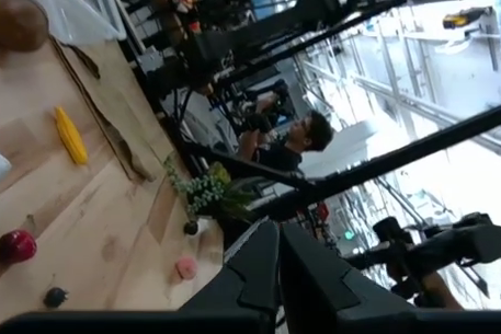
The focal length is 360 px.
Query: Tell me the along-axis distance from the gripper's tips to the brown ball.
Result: Roughly 0.259 m ahead of the tips.
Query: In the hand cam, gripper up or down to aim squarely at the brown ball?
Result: Camera frame says up.
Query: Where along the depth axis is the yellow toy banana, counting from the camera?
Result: Around 0.373 m.
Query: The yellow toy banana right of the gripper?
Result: no
